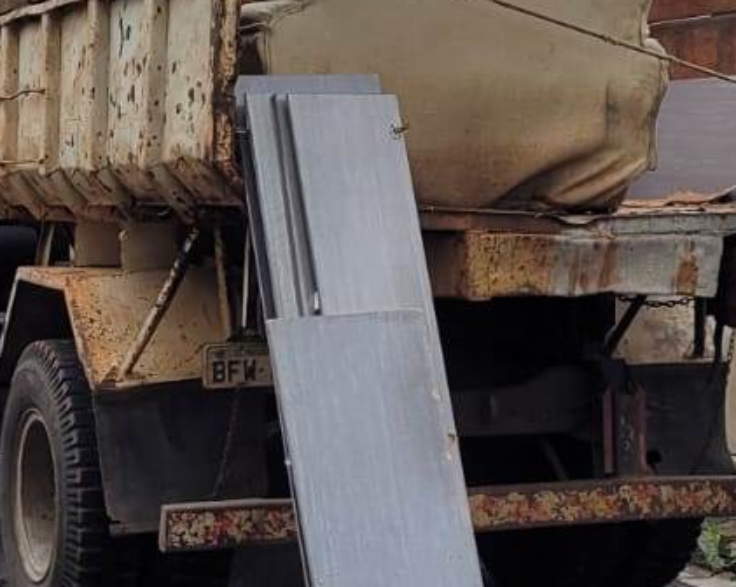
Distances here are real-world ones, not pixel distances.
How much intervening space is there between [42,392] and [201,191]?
44.5 inches

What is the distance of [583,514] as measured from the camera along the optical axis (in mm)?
5015

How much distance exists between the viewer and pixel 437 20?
4849 mm

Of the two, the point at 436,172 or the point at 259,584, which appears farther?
the point at 259,584

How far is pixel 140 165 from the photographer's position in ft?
16.6

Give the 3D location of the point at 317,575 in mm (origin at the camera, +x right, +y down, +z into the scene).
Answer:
(-124, 690, 4097)

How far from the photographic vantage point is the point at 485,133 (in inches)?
198

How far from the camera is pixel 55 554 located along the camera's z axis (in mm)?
5469

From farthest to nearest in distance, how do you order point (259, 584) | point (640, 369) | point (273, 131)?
point (259, 584) → point (640, 369) → point (273, 131)

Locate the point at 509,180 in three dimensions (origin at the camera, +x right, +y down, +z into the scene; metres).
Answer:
(0.44, -0.35, 5.10)

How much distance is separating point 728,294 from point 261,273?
175 cm

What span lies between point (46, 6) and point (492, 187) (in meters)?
1.76

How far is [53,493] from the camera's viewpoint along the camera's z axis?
18.9 feet

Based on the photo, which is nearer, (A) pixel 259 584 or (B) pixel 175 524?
(B) pixel 175 524

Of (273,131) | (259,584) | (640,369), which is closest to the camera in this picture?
(273,131)

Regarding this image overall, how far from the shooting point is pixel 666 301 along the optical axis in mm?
5563

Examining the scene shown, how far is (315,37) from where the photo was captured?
15.6 feet

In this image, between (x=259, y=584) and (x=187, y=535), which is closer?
(x=187, y=535)

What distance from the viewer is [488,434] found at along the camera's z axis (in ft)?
17.9

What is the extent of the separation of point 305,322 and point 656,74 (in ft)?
5.17

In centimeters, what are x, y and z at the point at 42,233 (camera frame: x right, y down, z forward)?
(-130, -24, 667)

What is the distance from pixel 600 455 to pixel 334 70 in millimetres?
1615

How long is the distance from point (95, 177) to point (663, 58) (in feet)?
6.14
